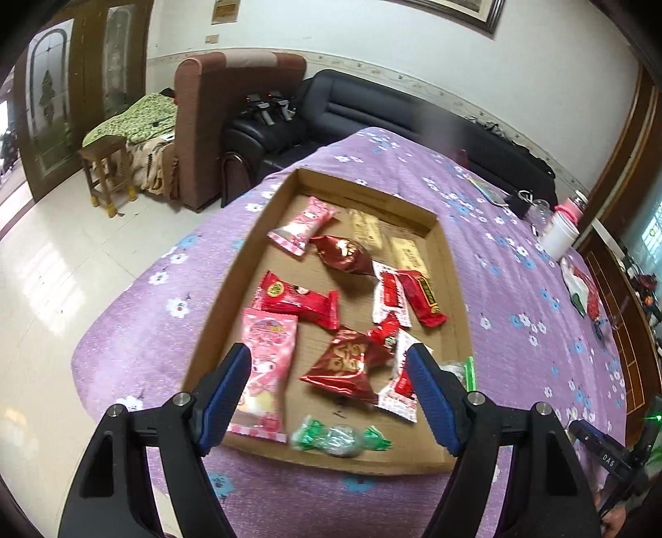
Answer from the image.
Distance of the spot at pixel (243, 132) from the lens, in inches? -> 43
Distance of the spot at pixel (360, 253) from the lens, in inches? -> 9
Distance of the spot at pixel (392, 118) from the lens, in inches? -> 51
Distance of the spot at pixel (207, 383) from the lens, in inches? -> 3
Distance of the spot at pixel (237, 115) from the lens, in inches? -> 43
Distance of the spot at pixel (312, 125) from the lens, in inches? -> 54
